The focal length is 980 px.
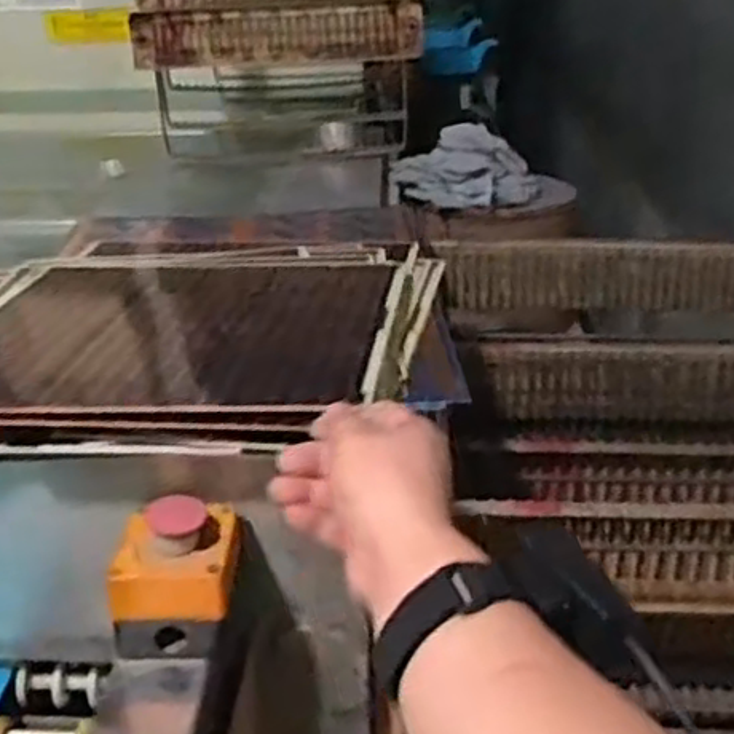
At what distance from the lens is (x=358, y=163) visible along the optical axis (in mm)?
1452

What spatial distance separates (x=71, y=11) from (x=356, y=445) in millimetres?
1766

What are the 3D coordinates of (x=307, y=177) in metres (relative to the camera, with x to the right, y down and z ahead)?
(-0.091, -0.288, 1.474)

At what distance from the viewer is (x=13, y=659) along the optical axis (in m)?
0.729

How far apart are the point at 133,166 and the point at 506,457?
1.324 metres

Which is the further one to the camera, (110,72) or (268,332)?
(110,72)

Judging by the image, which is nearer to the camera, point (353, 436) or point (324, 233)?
point (353, 436)

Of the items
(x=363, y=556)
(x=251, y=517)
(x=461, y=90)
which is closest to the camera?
(x=363, y=556)

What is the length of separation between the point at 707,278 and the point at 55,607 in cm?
79.7

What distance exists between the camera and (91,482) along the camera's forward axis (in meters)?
0.649

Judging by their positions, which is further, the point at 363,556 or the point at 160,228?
the point at 160,228

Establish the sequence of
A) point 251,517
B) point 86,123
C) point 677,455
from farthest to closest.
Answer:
1. point 86,123
2. point 677,455
3. point 251,517

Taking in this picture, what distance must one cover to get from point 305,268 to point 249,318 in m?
0.075

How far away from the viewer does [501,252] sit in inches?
44.18

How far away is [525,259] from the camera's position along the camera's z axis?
3.698 ft

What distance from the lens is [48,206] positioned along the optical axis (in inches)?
81.21

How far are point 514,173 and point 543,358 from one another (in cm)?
43.3

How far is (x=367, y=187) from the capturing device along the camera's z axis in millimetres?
1460

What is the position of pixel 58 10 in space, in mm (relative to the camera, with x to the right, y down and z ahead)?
(-637, -736, 1970)

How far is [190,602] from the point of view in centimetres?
58.8

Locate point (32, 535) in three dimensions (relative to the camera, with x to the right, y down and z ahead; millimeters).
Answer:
(-228, 114, 668)

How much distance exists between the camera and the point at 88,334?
91.8cm
